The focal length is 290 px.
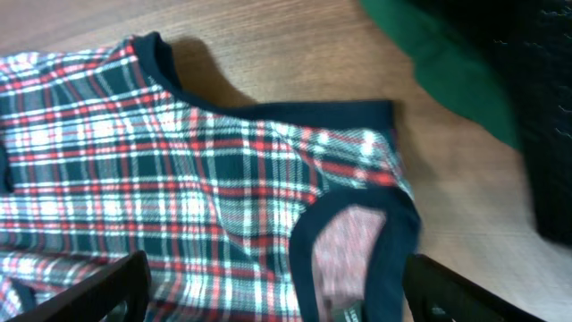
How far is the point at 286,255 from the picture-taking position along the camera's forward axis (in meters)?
0.22

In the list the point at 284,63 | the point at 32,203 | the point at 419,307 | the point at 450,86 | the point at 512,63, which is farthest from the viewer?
the point at 32,203

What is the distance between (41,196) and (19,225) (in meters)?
0.06

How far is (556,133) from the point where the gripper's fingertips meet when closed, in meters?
0.10

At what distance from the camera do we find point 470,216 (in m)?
0.18

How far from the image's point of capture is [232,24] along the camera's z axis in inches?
8.31

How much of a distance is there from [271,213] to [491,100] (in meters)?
0.15

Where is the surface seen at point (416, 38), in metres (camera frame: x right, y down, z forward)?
(0.077, -0.071, 0.168)

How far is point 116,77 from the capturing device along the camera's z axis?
218mm

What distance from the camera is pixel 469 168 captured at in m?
0.18

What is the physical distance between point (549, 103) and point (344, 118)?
96 millimetres

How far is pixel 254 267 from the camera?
0.747ft

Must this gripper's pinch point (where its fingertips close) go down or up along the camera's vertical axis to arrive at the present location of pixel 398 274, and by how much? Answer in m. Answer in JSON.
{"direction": "down", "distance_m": 0.040}

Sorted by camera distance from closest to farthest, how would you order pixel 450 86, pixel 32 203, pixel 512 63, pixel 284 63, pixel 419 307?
pixel 419 307 → pixel 512 63 → pixel 450 86 → pixel 284 63 → pixel 32 203

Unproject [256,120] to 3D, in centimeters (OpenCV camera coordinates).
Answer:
(-1.8, -2.8, 20.2)

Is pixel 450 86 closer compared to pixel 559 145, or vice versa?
pixel 559 145

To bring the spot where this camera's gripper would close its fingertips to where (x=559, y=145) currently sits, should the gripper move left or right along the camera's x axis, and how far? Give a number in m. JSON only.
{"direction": "right", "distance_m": 0.093}

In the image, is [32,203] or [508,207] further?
[32,203]

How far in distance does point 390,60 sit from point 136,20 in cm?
20.3

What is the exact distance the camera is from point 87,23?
252 millimetres

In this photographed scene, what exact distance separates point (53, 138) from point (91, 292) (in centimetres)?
28.6

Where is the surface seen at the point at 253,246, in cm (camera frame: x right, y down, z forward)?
(-2.2, 6.4, 21.4)

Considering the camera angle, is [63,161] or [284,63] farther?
[63,161]

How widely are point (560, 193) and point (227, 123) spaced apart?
17.5cm

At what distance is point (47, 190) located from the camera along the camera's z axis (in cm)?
29.2

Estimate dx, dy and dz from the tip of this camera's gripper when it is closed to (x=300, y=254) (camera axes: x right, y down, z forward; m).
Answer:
(0.013, 0.034, 0.117)

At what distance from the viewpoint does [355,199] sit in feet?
0.62
